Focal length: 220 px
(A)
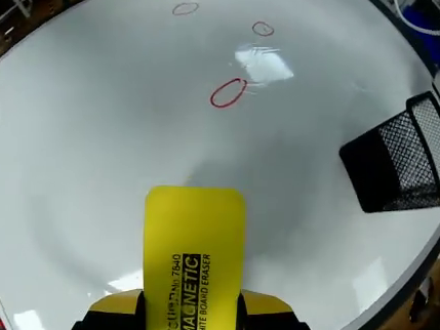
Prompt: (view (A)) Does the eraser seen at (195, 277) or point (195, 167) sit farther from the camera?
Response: point (195, 167)

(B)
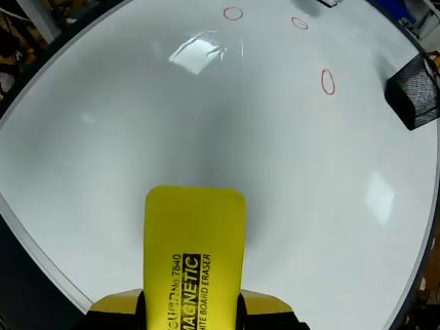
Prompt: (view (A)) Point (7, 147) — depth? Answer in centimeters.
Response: ~16.4 cm

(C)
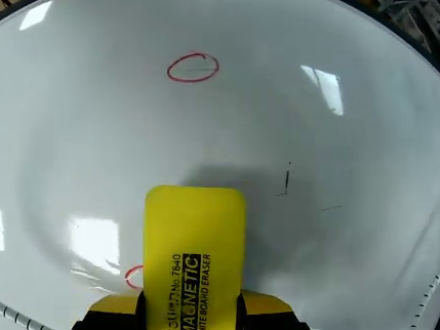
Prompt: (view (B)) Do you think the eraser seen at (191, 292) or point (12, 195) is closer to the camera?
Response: the eraser seen at (191, 292)

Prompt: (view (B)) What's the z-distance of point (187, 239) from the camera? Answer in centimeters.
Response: ~8.9 cm

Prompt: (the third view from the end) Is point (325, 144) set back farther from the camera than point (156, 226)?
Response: yep

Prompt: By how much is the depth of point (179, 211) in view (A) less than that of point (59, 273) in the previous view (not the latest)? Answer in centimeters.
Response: 4.7 cm

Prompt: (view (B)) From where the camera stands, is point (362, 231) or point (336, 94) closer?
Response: point (362, 231)

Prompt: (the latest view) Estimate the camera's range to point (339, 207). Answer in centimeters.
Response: ~15.2 cm

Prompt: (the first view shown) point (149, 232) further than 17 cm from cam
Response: nope

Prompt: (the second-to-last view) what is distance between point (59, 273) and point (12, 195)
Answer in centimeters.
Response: ~10.7 cm

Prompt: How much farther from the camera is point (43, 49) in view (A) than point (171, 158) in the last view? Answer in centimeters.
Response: 6.6 cm

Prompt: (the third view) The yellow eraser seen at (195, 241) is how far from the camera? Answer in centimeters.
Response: ~8.6 cm

